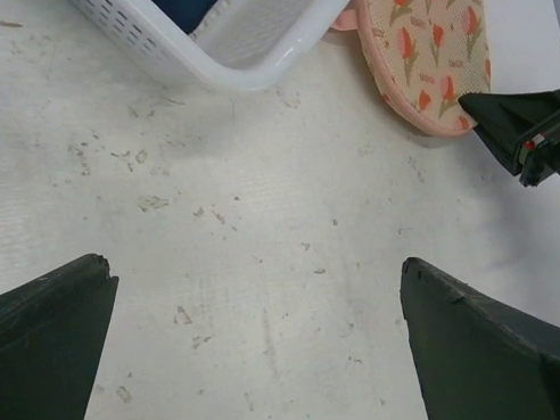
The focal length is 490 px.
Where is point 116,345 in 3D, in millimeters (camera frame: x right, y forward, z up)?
(-102, 305, -85)

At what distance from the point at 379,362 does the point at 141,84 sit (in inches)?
11.58

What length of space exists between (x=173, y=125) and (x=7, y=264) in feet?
0.46

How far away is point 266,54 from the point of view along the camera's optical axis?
281mm

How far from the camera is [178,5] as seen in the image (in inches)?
12.26

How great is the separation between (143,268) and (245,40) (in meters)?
0.17

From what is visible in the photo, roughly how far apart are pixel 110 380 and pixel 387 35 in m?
0.35

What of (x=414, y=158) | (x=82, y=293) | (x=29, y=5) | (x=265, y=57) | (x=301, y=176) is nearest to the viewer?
(x=82, y=293)

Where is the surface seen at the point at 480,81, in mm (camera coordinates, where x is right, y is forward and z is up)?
(204, 503, 131)

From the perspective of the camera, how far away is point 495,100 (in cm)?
47.3

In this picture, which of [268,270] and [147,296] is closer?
[147,296]

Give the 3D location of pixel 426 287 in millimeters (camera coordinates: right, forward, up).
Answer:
(37, 125, -20)

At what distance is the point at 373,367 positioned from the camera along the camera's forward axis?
1.369 feet

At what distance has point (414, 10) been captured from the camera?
0.46 metres

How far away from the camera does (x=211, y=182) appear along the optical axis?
36.0 centimetres

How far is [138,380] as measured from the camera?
309 millimetres

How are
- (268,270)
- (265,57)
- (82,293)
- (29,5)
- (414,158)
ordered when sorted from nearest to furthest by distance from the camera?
(82,293), (265,57), (29,5), (268,270), (414,158)

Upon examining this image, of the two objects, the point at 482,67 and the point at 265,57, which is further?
the point at 482,67

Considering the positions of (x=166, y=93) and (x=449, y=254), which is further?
(x=449, y=254)

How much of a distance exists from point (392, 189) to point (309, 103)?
4.52 inches

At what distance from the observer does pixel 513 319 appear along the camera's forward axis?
0.313 feet

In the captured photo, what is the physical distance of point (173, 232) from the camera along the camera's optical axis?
1.108ft

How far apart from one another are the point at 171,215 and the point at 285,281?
10.3 centimetres
